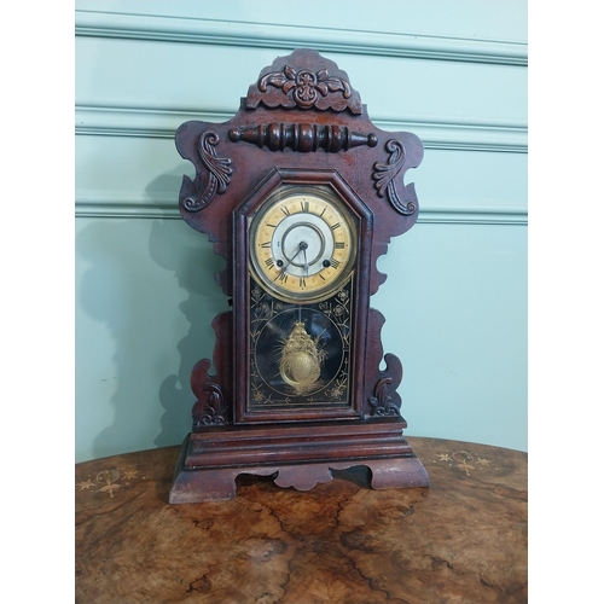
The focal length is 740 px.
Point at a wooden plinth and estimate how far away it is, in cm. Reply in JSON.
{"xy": [292, 458], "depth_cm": 94.0}
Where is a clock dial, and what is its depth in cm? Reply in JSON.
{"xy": [302, 244], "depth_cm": 92.7}
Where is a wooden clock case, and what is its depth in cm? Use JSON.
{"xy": [220, 205], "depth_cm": 91.6}
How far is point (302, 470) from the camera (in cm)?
93.9
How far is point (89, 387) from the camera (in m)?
1.114
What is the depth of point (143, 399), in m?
1.132
